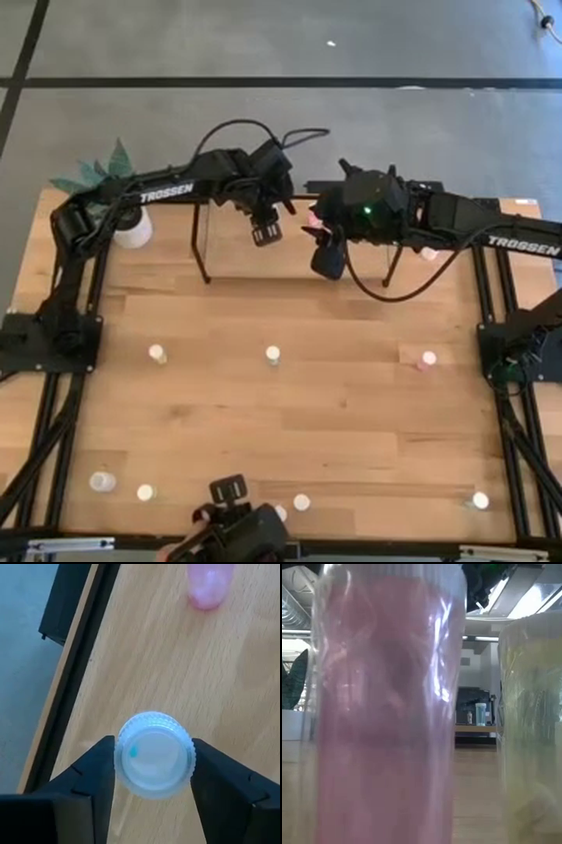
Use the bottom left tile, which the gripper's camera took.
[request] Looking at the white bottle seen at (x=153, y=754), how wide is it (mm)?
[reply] about 32 mm
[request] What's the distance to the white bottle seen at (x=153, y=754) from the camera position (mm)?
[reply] about 96 mm
